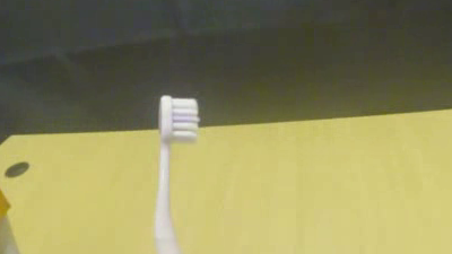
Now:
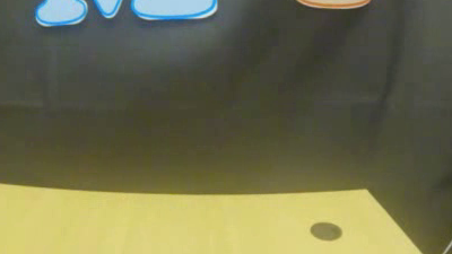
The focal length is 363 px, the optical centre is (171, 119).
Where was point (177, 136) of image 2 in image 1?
[339, 52]
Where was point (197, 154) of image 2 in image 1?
[362, 71]
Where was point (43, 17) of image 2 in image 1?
out of view
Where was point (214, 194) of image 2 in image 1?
[382, 117]
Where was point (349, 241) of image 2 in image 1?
out of view
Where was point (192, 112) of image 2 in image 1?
[353, 24]
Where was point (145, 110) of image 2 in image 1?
[299, 26]
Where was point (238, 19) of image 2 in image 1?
out of view
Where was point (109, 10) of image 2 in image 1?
out of view
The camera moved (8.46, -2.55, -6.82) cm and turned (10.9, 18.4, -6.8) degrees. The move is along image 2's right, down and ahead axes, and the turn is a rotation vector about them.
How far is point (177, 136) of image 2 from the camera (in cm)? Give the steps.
Match in image 1: (339, 52)
Lens distortion: too large to triangulate
Depth ≈ 68.8 cm
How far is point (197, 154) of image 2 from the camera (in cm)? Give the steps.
Match in image 1: (362, 71)
Lens distortion: too large to triangulate
Depth ≈ 69.3 cm
